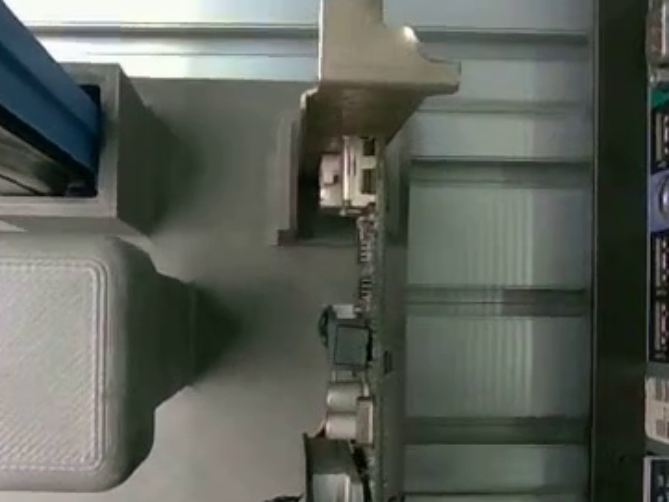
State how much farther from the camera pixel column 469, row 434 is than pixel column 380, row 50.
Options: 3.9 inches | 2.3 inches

3.9 inches

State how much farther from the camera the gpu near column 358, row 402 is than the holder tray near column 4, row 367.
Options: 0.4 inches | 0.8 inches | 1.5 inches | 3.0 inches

3.0 inches

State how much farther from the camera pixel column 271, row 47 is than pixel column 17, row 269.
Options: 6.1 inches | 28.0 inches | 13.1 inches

6.1 inches

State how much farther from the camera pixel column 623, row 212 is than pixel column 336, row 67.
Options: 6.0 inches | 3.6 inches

3.6 inches

